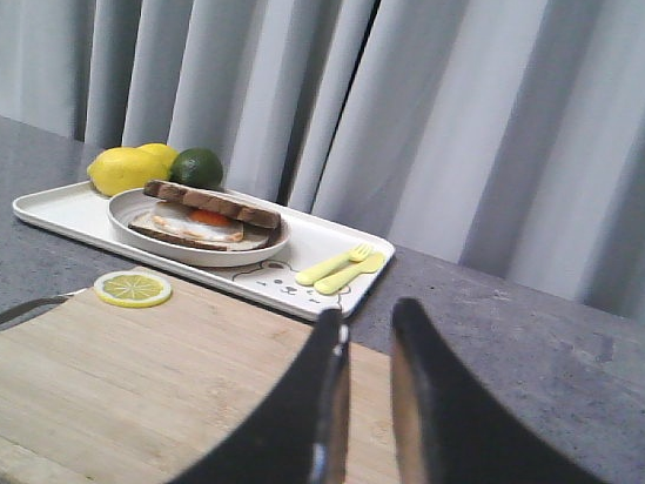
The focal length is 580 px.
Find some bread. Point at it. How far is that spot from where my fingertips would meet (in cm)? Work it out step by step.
Where the fingertips would meet: pixel (379, 347), depth ≈ 11.7 cm
Bread: pixel (220, 202), depth ≈ 62.0 cm
Ahead = object depth - fingertip depth = 62.0 - 11.7 = 50.3 cm
Right of the fingertips ≈ -15.7 cm
Down from the fingertips ≈ -1.7 cm
Total distance = sqrt(ahead^2 + right^2 + down^2) = sqrt(50.3^2 + (-15.7)^2 + (-1.7)^2) = 52.7 cm
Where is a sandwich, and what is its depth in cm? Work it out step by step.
Location: (188, 216)
Edge pixels: (152, 208), (277, 234)
Apparent span = sqrt((277 - 152)^2 + (234 - 208)^2) = 128 px
Physical span ≈ 13.9 cm
Depth = focal length * physical span / apparent span = 580 * 13.9 / 128 = 63.0 cm
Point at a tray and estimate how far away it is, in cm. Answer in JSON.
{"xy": [71, 210], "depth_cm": 64.6}
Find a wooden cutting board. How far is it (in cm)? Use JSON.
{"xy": [111, 392], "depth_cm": 35.4}
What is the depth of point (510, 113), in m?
0.75
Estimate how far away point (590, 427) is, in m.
0.48
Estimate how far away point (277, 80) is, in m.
0.81
